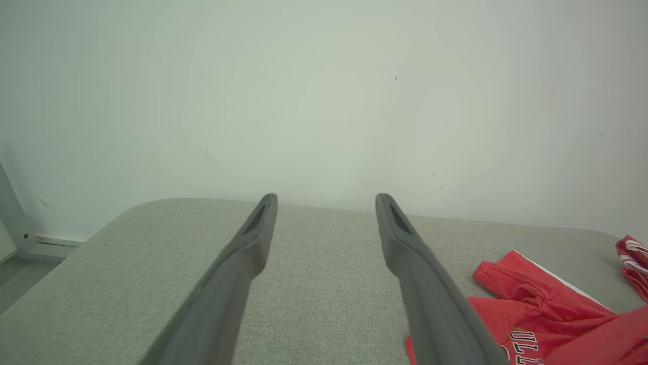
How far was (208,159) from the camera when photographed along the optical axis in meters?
0.564

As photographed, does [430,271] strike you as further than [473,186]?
No

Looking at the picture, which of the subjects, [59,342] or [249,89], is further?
[249,89]

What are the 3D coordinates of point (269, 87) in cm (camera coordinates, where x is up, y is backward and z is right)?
(18.1, -50.9, -11.0)

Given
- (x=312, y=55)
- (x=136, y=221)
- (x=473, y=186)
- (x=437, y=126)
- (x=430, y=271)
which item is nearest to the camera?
(x=430, y=271)

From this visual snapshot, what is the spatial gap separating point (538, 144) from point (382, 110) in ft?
1.299

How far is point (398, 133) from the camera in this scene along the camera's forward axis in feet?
1.819

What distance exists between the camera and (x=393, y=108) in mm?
533

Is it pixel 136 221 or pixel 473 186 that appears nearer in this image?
pixel 136 221

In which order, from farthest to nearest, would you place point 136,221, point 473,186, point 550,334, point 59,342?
point 473,186 > point 136,221 > point 550,334 > point 59,342

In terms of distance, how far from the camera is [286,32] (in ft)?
1.549

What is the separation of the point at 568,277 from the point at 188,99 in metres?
0.727

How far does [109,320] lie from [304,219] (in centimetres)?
25.7

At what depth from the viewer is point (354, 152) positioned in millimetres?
568

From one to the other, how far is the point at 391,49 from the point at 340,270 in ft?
1.403

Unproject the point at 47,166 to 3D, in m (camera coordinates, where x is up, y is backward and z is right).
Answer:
(0.022, -0.556, -0.653)

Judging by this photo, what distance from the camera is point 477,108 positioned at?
21.19 inches

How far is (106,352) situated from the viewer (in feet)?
0.645

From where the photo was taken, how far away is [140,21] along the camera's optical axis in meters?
0.454

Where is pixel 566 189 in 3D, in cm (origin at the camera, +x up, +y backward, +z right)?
(-3.8, -63.0, 64.7)

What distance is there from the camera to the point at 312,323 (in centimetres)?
23.7

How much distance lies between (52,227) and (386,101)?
91.3cm

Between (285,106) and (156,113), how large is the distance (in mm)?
275
